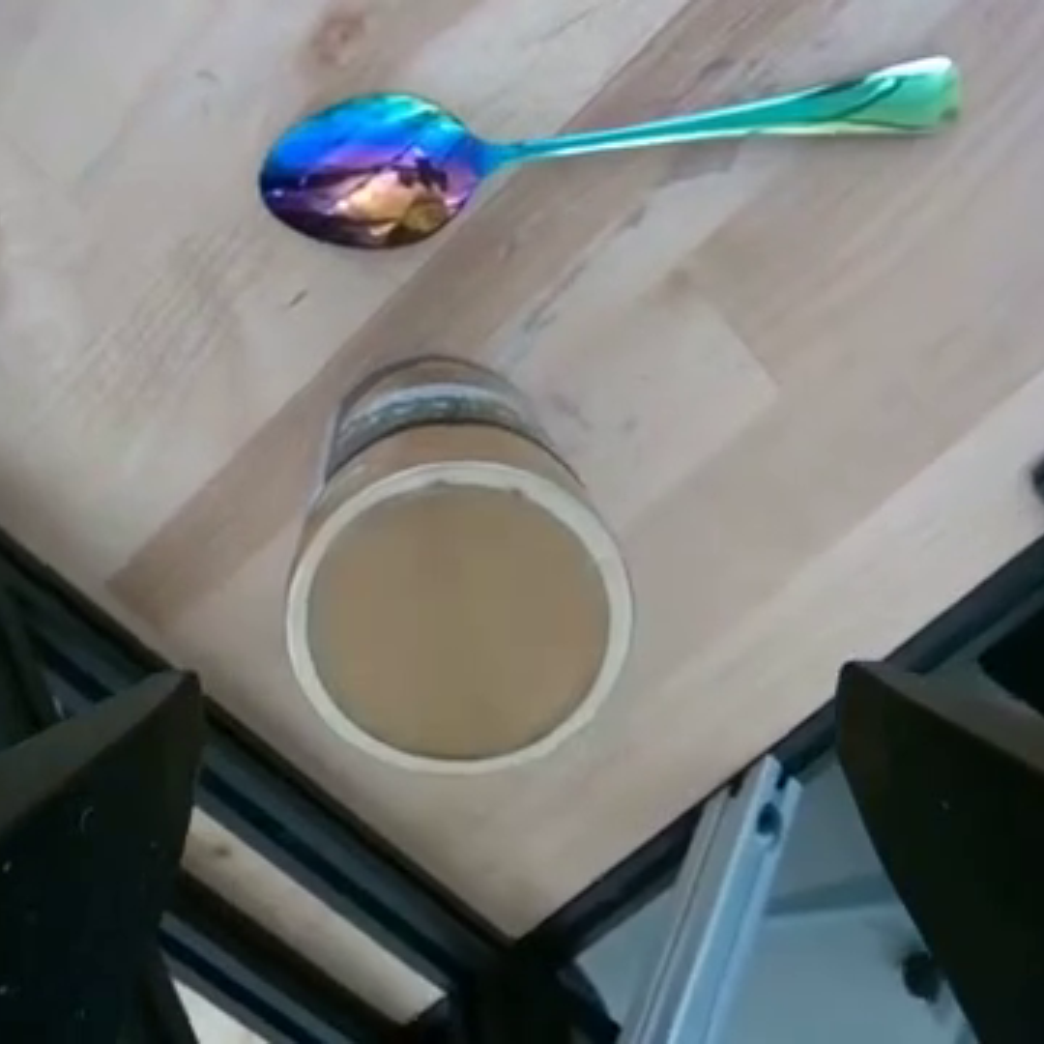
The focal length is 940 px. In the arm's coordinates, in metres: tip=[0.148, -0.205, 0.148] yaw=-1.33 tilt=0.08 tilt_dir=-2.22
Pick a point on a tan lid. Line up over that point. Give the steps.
Tan lid: at (453, 593)
Going straight down, the gripper lands at: (475, 539)
Error right in the image ≈ -0.003 m
Error up in the image ≈ -0.009 m
Image right, in the arm's axes = (cos(yaw), sin(yaw)) = (cos(-1.33), sin(-1.33)) = (0.238, -0.971)
Image up, in the arm's axes = (-sin(yaw), cos(yaw)) = (0.971, 0.238)
Move = error right × image right + error up × image up = -0.003 × (0.238, -0.971) + (-0.009) × (0.971, 0.238) = (-0.009, 0.001) m
Target = tip + move = (0.148, -0.205) + (-0.009, 0.001) = (0.139, -0.204) m
Distance to move = √((-0.009)² + 0.001²) = 0.009 m
Lined up before the move (within 0.02 m)? 0.009 < 0.02, so yes
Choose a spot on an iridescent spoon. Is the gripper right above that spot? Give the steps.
Iridescent spoon: at (593, 140)
Going straight down, the gripper lands at: (475, 539)
Error right in the image ≈ 0.038 m
Error up in the image ≈ 0.058 m
Image right, in the arm's axes = (cos(yaw), sin(yaw)) = (cos(-1.33), sin(-1.33)) = (0.238, -0.971)
Image up, in the arm's axes = (-sin(yaw), cos(yaw)) = (0.971, 0.238)
Move = error right × image right + error up × image up = 0.038 × (0.238, -0.971) + 0.058 × (0.971, 0.238) = (0.065, -0.023) m
Target = tip + move = (0.148, -0.205) + (0.065, -0.023) = (0.213, -0.228) m
Distance to move = √(0.065² + (-0.023)²) = 0.069 m
Lined up (within 0.02 m)? 0.069 ≥ 0.02, so no
